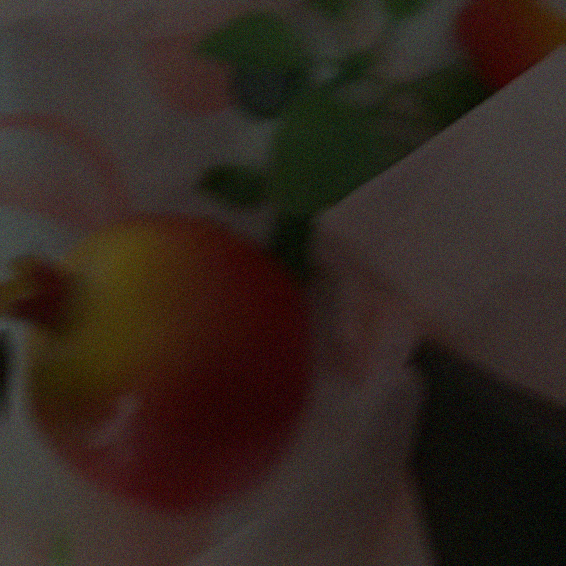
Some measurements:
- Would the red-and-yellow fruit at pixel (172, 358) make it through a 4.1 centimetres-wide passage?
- No.
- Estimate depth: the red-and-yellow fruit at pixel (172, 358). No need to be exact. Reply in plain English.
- The red-and-yellow fruit at pixel (172, 358) is at a depth of 13 centimetres.
